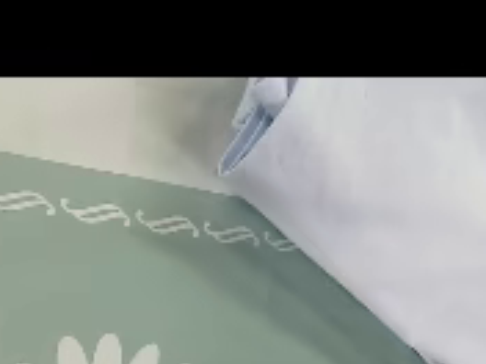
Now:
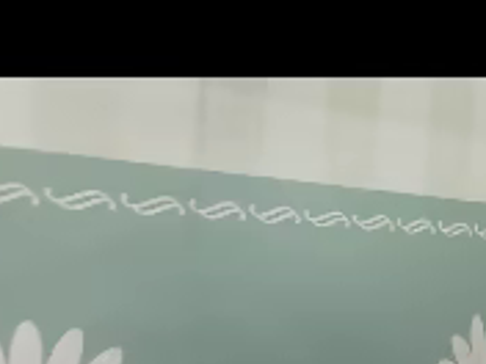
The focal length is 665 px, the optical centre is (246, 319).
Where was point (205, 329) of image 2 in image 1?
[270, 353]
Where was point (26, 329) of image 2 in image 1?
[109, 339]
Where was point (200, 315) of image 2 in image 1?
[266, 339]
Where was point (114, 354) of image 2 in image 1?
out of view
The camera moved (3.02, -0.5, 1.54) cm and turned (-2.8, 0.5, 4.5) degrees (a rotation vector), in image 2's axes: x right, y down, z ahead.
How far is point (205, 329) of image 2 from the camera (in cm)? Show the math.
Match in image 1: (270, 353)
Lens distortion: small
With the camera's turn undone = (270, 353) rotated by (2.8, -0.5, -4.5) degrees = (265, 319)
Disparity in x = 265 - 205 = 60 px
Pixels from centre = 265 - 246 = 19 px
Depth = (focal length × move right - pixels from centre × move ahead) / disparity = (665 × 3.02 - 19 × 1.54) / 60 = (2008.3 - 29.26) / 60 = 1979.04 / 60 = 33.0 cm
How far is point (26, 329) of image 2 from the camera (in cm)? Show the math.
Match in image 1: (109, 339)
Lens distortion: small
With the camera's turn undone = (109, 339) rotated by (2.8, -0.5, -4.5) degrees = (104, 317)
Disparity in x = 104 - 26 = 78 px
Pixels from centre = 104 - 246 = -142 px
Depth = (focal length × move right - pixels from centre × move ahead) / disparity = (665 × 3.02 - (-142) × 1.54) / 78 = (2008.3 - (-218.68)) / 78 = 2226.98 / 78 = 28.6 cm
